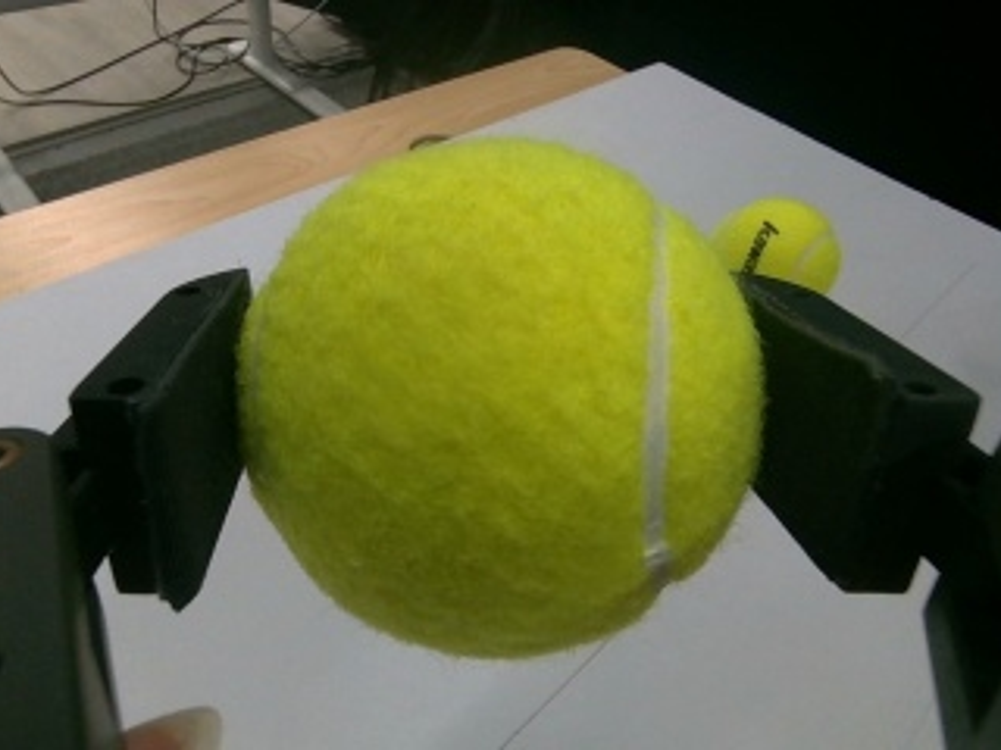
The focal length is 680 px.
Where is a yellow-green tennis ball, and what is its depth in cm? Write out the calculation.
Location: (774, 239)
Edges: (720, 223), (838, 253)
Span in pixels = sqrt((838 - 720)^2 + (253 - 223)^2) = 122 px
Actual span ≈ 5.9 cm
Depth = focal length * actual span / span in pixels = 680 * 5.9 / 122 = 32.9 cm
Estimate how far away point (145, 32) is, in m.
2.094
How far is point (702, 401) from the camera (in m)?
0.074
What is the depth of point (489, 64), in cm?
159.5
